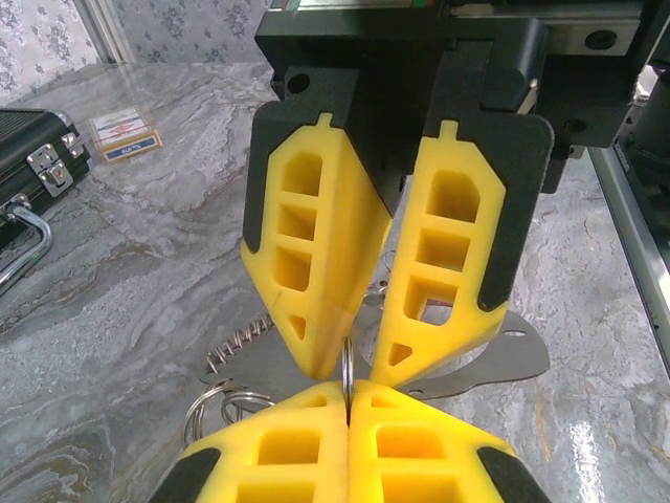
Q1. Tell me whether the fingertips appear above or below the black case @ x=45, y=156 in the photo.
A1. The fingertips appear below the black case @ x=45, y=156 in the photo.

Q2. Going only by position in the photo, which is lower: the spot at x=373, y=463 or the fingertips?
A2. The spot at x=373, y=463 is lower in the photo.

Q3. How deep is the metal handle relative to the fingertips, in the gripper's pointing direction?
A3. 23cm more.

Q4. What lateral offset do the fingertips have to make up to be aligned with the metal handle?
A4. My estimate is 26cm left.

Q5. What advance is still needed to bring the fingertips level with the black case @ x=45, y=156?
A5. Around 28cm to go.

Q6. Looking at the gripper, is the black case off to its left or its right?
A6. For the black case, it's left.

